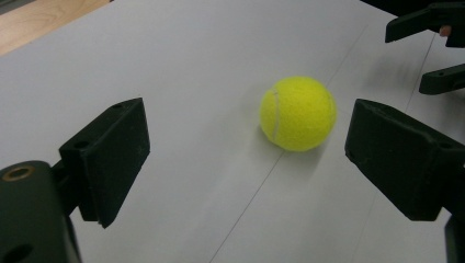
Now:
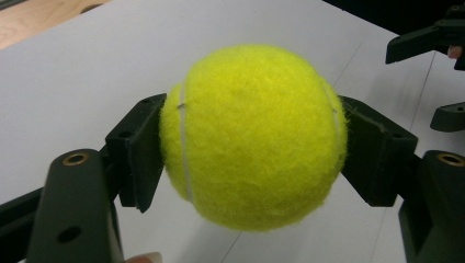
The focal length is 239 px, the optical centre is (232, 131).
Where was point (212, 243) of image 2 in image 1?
[244, 187]
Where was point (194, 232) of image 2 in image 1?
[229, 179]
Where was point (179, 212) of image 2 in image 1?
[215, 163]
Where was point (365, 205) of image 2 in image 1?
hidden
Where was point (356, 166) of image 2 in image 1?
on the gripper
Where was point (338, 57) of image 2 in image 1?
[344, 38]
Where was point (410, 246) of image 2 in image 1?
on the gripper
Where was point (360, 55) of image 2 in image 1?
[364, 35]
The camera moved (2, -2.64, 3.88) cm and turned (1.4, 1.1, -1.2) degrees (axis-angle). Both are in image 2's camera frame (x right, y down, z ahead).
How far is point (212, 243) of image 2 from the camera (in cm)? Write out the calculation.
In image 1: (244, 187)
Lens distortion: small
With the camera's turn undone = (244, 187) rotated by (-1.4, -1.1, 1.2) degrees = (238, 193)
Parallax in y = 193 - 243 = -50 px
Pixels from centre = 193 - 131 = 62 px
Depth = (focal length · move down - pixels from centre · move ahead) / parallax = (239 · (-2.64) - 62 · 3.88) / (-50) = (-630.96 - 240.56) / (-50) = -871.52 / (-50) = 17.4 cm
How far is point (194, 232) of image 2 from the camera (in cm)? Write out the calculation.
In image 1: (229, 179)
Lens distortion: small
With the camera's turn undone = (229, 179) rotated by (-1.4, -1.1, 1.2) degrees = (223, 185)
Parallax in y = 185 - 232 = -47 px
Pixels from centre = 185 - 131 = 54 px
Depth = (focal length · move down - pixels from centre · move ahead) / parallax = (239 · (-2.64) - 54 · 3.88) / (-47) = (-630.96 - 209.52) / (-47) = -840.48 / (-47) = 17.9 cm
